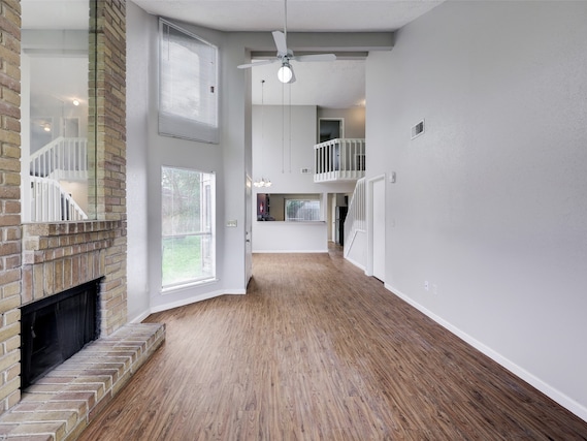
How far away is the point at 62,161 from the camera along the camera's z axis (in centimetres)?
232

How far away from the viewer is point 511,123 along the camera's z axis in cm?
253

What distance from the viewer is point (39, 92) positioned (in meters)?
2.07

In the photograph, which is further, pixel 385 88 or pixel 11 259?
pixel 385 88

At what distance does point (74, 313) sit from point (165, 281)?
163 centimetres

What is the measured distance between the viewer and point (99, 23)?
8.82 ft

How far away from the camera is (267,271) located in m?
6.90

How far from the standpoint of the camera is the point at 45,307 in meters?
2.12

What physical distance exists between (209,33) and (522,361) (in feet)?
17.5

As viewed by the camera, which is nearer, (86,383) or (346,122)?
(86,383)

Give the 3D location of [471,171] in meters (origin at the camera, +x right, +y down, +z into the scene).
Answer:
(1.75, -0.48, 3.01)

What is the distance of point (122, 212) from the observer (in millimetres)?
2967

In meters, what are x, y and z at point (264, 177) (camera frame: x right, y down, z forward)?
(-0.97, -1.44, 10.03)

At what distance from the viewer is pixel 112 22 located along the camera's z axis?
111 inches

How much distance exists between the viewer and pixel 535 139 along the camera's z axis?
7.58ft

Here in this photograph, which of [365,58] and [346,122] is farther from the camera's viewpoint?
[346,122]

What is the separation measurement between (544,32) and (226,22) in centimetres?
371

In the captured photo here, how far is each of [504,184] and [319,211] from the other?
8164 millimetres

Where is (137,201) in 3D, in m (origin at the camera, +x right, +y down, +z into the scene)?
(-1.81, -0.22, 3.47)

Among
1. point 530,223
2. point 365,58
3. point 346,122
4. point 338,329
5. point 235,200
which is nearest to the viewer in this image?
point 530,223

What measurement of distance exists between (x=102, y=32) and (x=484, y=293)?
424 centimetres

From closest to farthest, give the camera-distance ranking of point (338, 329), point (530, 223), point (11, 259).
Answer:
point (11, 259) → point (530, 223) → point (338, 329)

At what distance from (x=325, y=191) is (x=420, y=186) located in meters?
6.17
